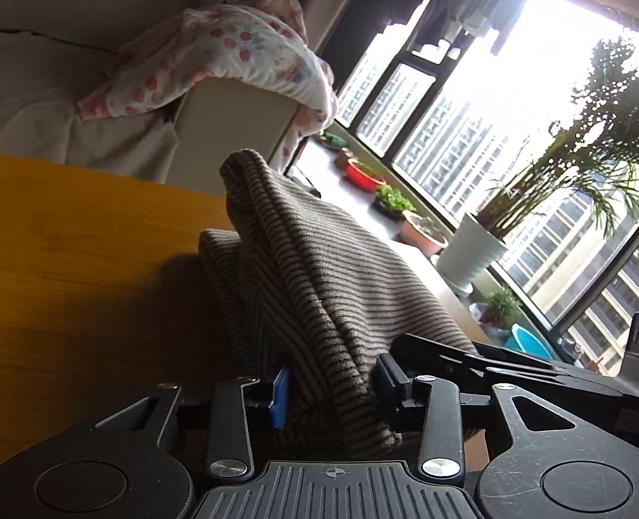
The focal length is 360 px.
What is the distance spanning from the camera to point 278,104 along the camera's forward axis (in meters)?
0.674

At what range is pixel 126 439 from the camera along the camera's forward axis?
6.4cm

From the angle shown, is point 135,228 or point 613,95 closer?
point 135,228

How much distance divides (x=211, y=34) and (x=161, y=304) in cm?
53.6

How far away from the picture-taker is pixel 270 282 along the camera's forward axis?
0.165m

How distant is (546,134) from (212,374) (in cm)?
215.7

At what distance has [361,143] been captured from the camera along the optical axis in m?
3.206

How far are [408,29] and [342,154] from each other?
4.523 ft

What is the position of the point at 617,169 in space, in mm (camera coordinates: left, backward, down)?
(-1591, -1396, -514)

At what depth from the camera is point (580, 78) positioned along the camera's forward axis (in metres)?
1.491

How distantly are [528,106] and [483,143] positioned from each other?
451 millimetres

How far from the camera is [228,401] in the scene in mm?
92

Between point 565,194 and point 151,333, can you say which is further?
point 565,194

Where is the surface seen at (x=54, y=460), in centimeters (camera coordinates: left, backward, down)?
(5.4, -4.9, 3.9)

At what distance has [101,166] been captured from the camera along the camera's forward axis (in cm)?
57.6

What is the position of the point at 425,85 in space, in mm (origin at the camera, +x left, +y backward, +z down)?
(-891, -2731, -1494)

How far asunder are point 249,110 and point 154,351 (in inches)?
23.34

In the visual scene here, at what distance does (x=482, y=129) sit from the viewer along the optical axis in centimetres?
229.0

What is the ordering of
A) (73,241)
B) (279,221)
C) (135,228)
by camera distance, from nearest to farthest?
(279,221)
(73,241)
(135,228)

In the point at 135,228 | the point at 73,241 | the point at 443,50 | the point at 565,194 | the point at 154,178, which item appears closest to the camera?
the point at 73,241

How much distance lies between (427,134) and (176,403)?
296.8 cm

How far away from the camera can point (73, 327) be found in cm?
15.5

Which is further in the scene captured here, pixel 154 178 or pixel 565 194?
pixel 565 194
